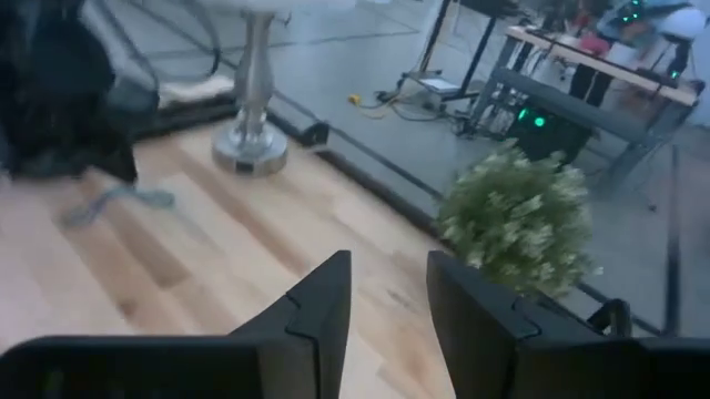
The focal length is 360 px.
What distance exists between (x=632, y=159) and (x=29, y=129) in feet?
10.786

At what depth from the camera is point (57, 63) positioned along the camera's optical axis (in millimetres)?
310

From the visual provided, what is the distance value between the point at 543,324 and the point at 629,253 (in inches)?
106.64

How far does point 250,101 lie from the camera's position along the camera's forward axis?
1.858 ft

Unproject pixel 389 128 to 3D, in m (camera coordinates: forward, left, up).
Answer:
(2.831, -0.251, 0.582)

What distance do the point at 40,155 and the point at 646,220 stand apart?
10.769ft

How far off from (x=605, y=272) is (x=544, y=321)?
7.877 ft

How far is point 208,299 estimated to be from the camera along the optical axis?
0.414 m

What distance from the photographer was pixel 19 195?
46.3 centimetres

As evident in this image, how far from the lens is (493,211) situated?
39.1cm

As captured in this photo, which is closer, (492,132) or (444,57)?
(492,132)

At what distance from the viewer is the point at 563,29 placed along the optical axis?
103.19 inches

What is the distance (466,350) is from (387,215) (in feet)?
1.741

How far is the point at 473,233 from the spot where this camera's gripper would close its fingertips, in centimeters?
32.0

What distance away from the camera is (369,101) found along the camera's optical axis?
3.122 meters

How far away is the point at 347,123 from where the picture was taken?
2.738 metres

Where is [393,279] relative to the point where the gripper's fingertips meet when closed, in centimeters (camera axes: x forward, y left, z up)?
(39.4, -3.9, -9.0)

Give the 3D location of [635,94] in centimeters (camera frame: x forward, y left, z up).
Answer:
(249.9, -193.9, 75.3)

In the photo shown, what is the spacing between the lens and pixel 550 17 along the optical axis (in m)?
2.693

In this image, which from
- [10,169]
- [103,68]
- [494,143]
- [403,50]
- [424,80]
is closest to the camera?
[103,68]

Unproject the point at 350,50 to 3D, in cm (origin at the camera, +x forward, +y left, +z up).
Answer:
(400.5, 8.7, 169.0)

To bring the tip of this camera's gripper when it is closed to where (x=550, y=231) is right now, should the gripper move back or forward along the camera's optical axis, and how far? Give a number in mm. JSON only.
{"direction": "forward", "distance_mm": 260}

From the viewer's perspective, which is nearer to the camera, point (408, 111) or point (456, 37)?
point (408, 111)

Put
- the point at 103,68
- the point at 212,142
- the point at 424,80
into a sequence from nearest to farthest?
the point at 103,68 → the point at 212,142 → the point at 424,80

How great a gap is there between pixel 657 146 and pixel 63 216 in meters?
3.293

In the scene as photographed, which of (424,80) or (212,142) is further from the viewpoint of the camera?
(424,80)

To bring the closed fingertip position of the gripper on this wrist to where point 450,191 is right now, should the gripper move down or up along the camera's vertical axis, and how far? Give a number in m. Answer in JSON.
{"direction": "up", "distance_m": 0.032}
